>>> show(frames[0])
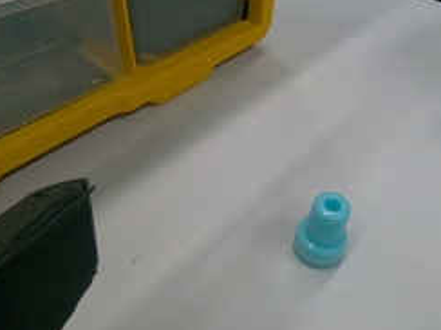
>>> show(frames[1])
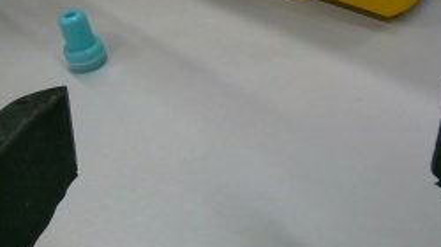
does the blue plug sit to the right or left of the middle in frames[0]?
right
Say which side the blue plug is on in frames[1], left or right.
left
